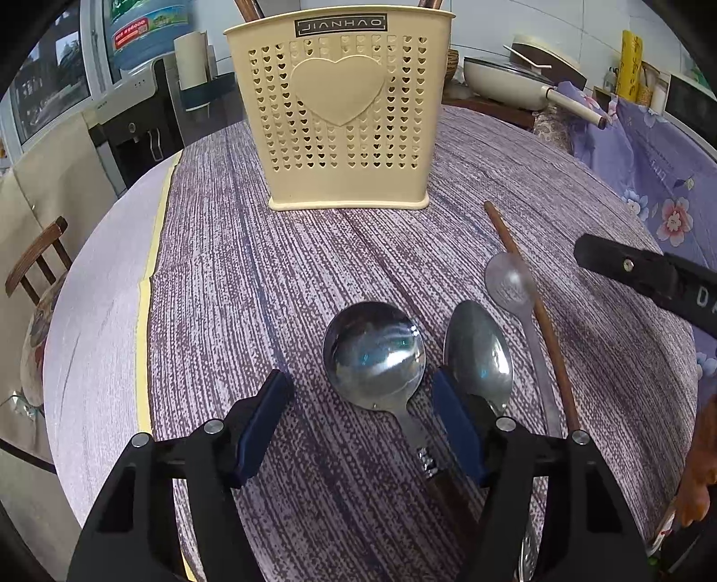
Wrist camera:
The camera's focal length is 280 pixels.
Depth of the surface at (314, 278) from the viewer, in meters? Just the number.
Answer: 0.163
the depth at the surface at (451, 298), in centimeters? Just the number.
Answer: 15.2
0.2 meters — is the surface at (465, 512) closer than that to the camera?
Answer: yes
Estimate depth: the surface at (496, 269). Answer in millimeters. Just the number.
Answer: 144
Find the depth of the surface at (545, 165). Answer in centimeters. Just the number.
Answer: 28.2
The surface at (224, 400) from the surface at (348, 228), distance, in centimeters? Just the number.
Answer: 13.9
